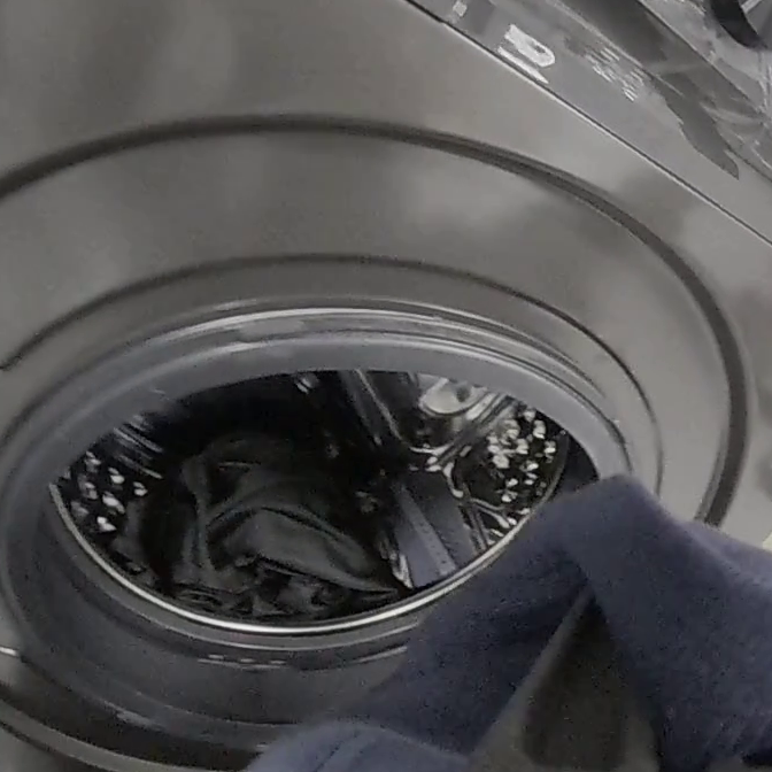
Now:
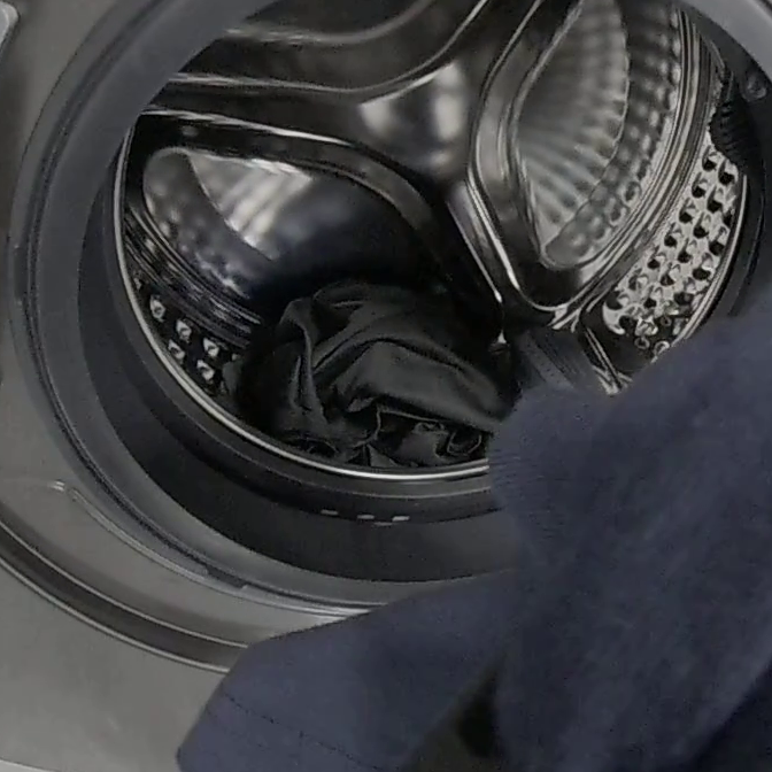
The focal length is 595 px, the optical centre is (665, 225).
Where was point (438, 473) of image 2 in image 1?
[307, 627]
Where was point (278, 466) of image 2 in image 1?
[174, 624]
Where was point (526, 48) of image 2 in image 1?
hidden
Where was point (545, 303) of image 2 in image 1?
[420, 446]
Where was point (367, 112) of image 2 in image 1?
hidden
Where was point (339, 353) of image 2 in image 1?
[227, 516]
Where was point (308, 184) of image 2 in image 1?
hidden
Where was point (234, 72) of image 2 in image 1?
hidden
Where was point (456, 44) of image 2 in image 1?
hidden
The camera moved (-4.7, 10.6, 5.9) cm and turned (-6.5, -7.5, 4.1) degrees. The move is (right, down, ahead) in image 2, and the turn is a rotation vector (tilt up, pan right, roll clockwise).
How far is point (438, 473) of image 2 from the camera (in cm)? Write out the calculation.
Same point in image 1: (307, 627)
Lens distortion: too large to triangulate
Estimated depth ~ 31.8 cm
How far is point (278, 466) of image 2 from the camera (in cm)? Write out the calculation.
Same point in image 1: (174, 624)
Lens distortion: too large to triangulate
Estimated depth ~ 25.5 cm
